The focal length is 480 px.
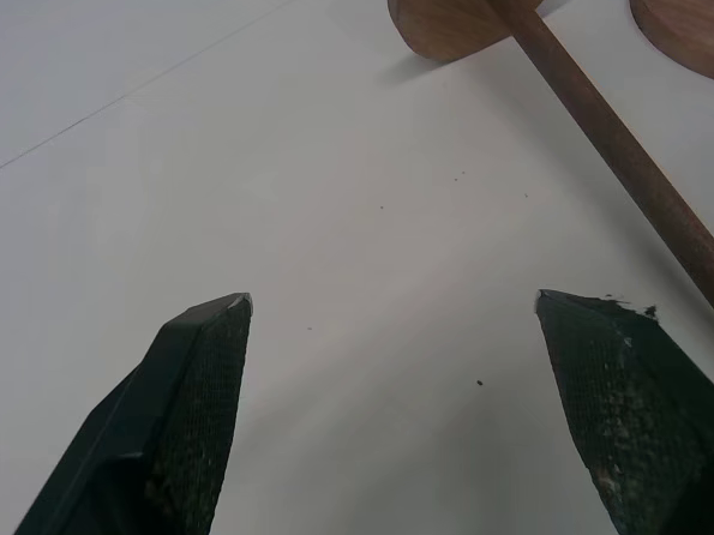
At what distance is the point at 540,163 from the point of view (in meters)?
0.192

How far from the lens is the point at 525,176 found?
0.191 m

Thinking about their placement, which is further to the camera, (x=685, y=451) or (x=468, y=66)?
(x=468, y=66)

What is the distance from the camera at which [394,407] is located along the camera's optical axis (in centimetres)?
15.6

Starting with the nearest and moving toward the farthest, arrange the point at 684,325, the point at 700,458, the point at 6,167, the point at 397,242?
the point at 700,458 → the point at 684,325 → the point at 397,242 → the point at 6,167

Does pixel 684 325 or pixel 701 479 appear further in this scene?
pixel 684 325

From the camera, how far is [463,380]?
15.3 cm

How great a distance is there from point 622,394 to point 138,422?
0.069m

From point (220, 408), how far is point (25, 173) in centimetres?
27.6

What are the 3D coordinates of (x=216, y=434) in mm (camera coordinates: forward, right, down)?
(79, -23, 28)

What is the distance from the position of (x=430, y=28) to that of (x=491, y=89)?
0.039m

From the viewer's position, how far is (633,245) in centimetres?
16.8

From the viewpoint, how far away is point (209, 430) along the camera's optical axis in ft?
0.246

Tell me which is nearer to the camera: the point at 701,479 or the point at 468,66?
the point at 701,479

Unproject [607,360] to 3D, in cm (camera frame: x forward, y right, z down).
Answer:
(7.5, 4.0, 1.5)

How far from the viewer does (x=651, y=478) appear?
0.065m

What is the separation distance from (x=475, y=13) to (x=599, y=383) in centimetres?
18.8

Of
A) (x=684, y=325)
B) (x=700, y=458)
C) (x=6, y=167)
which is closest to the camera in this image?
(x=700, y=458)

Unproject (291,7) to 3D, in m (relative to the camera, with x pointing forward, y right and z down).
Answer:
(0.292, -0.041, -0.162)

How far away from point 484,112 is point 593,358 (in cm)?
15.9

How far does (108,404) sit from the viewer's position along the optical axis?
64mm

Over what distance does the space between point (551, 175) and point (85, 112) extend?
0.907 feet

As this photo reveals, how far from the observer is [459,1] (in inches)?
7.99
